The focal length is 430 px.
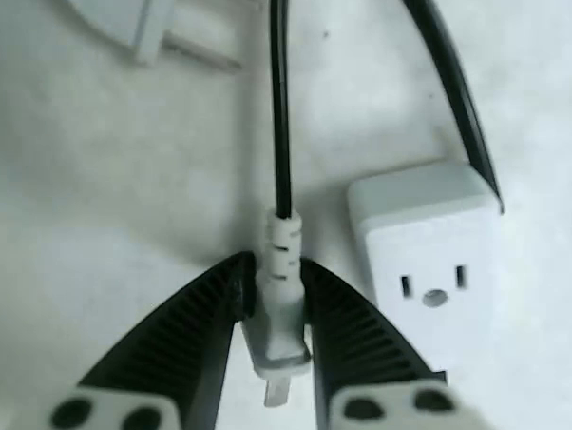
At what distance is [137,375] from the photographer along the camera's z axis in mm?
84

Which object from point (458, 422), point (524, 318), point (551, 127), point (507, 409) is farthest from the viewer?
point (507, 409)

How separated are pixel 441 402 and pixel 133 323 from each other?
92 millimetres

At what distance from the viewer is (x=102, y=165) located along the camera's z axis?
0.340 feet

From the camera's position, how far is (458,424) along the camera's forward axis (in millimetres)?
70

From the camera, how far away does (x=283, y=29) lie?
8.2 centimetres

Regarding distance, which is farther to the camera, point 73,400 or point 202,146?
point 202,146

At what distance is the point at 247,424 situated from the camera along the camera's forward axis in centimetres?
15.5

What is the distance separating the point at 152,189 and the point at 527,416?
0.459 ft

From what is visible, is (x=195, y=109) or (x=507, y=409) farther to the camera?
(x=507, y=409)

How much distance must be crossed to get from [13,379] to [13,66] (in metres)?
0.109

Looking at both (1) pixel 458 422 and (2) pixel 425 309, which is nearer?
(1) pixel 458 422

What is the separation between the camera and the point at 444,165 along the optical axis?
9.8 centimetres

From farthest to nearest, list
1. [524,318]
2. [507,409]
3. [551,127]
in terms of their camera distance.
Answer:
[507,409] → [524,318] → [551,127]

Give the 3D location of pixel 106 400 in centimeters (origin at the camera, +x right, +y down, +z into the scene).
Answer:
(-3.0, 3.1, 7.3)

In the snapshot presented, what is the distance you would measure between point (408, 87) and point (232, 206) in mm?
50

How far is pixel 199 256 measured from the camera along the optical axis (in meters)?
0.117

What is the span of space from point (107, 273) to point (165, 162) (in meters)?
0.041

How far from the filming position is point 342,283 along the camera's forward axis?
0.357ft

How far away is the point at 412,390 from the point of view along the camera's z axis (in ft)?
0.253

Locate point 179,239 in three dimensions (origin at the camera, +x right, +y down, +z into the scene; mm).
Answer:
(-28, 6, 114)

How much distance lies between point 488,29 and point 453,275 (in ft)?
0.173

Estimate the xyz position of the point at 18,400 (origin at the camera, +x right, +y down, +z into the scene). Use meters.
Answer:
(-0.095, 0.066, 0.153)
